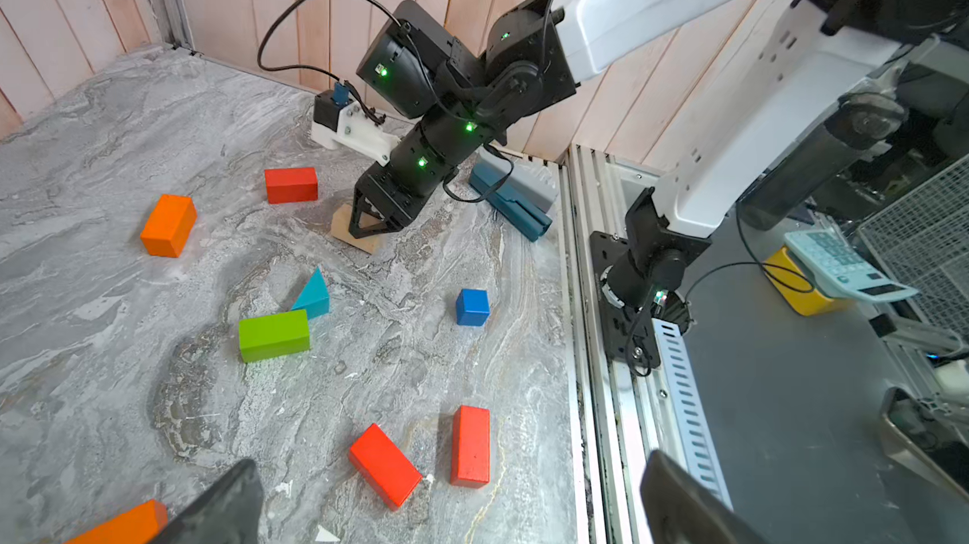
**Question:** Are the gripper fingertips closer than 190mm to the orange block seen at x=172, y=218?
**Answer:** no

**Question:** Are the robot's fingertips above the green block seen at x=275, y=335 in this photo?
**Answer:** No.

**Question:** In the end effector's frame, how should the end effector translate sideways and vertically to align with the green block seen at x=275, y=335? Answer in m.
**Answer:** The in-plane displacement from the gripper axis to the green block seen at x=275, y=335 amounts to 0.16m left and 0.14m down.

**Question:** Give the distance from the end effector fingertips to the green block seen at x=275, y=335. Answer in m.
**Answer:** Roughly 0.31m.

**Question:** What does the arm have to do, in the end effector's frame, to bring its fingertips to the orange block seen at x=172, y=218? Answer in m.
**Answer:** It's 0.29m left, 0.07m down and 0.31m forward in the gripper's frame.

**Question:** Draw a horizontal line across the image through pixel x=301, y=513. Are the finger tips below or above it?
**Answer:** The finger tips appear above pixel x=301, y=513 in the image.

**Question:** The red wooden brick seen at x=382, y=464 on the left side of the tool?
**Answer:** yes

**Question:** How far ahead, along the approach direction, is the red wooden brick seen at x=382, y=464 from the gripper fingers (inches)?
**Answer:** About 6in, forward only.

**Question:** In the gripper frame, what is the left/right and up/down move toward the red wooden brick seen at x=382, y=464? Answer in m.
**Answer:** The gripper should go 0.06m left and 0.20m down.

